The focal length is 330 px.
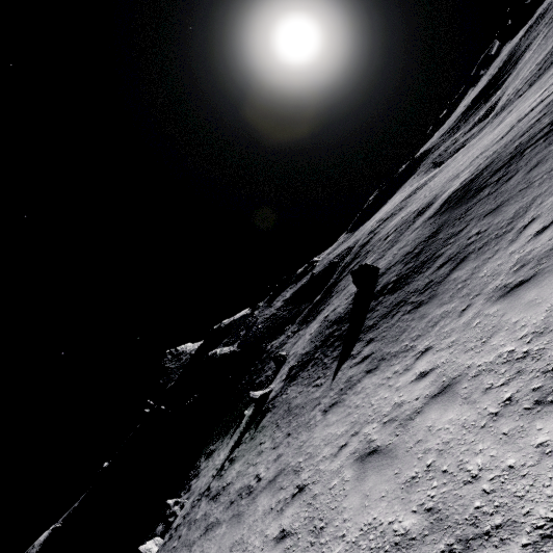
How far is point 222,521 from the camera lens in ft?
33.6

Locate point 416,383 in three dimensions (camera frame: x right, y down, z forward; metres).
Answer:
(2.78, 2.13, 6.93)

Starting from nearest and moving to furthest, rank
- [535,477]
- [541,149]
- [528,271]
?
1. [535,477]
2. [528,271]
3. [541,149]

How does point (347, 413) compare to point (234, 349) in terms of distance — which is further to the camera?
point (234, 349)

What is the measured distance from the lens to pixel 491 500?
3.46 m

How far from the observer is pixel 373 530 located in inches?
176

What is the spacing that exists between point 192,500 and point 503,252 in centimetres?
1970

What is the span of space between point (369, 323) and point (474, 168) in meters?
11.2

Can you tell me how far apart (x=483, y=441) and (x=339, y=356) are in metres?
9.77

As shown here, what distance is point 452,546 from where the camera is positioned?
134 inches

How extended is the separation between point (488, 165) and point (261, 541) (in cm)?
1718

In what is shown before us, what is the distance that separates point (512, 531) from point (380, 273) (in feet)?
50.5

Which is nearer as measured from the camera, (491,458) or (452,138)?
(491,458)

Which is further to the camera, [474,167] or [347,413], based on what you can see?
[474,167]

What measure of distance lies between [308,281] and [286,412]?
3319cm

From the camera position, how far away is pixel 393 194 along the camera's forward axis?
1979 inches

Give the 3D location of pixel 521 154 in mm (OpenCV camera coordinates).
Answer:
(9232, -4649, 13051)

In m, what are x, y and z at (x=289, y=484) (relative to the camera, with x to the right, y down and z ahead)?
(0.29, 4.98, 8.16)

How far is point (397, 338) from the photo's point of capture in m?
10.1

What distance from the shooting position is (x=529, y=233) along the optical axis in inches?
314

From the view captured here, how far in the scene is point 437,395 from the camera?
587cm

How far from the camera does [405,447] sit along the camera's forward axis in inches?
212

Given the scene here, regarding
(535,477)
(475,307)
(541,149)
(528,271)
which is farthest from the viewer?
(541,149)
